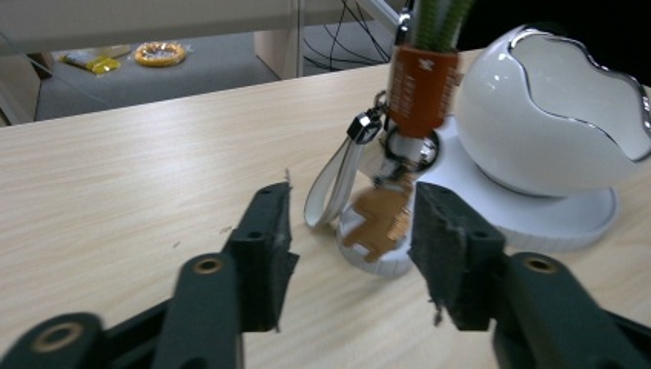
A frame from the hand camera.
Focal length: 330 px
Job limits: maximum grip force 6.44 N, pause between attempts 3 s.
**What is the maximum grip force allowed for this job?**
The maximum grip force is 6.44 N.

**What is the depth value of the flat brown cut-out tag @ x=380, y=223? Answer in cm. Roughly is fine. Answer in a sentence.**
The camera sees the flat brown cut-out tag @ x=380, y=223 at a depth of 18 centimetres.

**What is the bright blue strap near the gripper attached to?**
The strap is white, not blue; it hangs from a dark metal clasp.

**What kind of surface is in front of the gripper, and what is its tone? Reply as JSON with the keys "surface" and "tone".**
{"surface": "wood-grain tabletop", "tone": "light"}

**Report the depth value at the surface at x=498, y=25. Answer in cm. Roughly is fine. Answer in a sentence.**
The camera sees the surface at x=498, y=25 at a depth of 119 centimetres.

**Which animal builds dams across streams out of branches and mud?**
The beaver

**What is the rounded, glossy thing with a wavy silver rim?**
A white bowl-like pot

